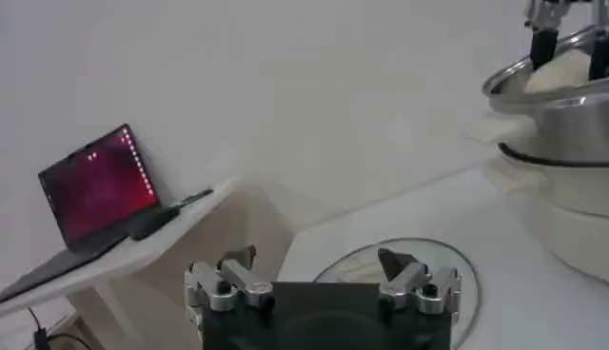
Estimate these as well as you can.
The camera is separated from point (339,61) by 69.3 cm.
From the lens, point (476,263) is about 42.8 cm away.
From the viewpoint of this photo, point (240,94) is 77.7 cm away.
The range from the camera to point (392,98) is 68.6 cm.
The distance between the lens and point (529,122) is 28.8 cm.
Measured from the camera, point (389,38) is 65.3 cm away.
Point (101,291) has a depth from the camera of 111.9 cm.
